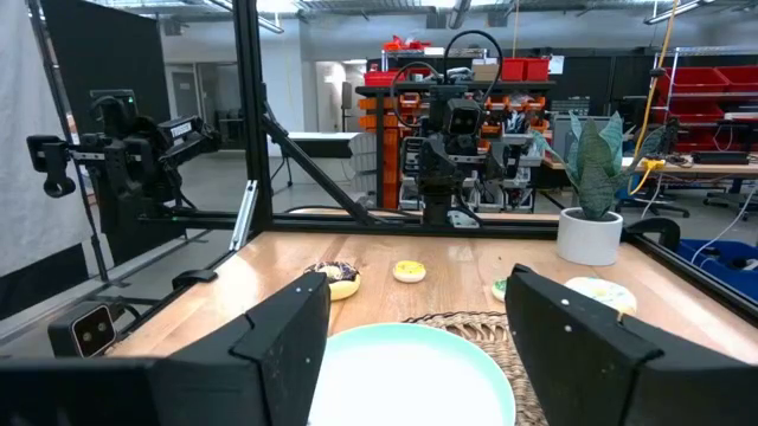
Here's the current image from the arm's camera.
[request] In this wrist-cam shot, is the donut @ x=344, y=277 on the left or the right side of the fingers?
[reply] left
[request] What's the approach distance from the fingertips to the donut @ x=344, y=277? I need it in centimeters.
[reply] 36
